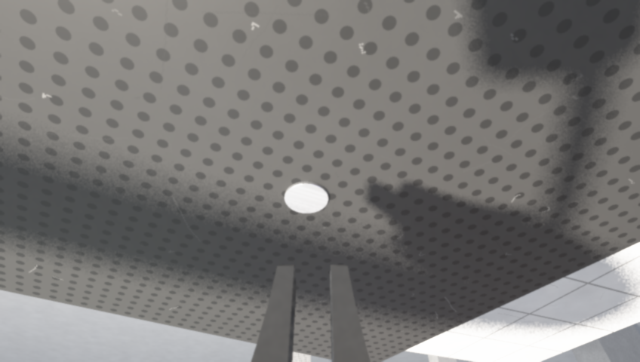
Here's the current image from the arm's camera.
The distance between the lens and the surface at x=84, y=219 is 19 cm.
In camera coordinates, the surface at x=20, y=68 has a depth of 13 cm.
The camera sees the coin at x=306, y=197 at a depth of 18 cm.
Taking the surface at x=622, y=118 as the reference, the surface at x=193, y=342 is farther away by 185 cm.
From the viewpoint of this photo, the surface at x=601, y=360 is 151 cm away.
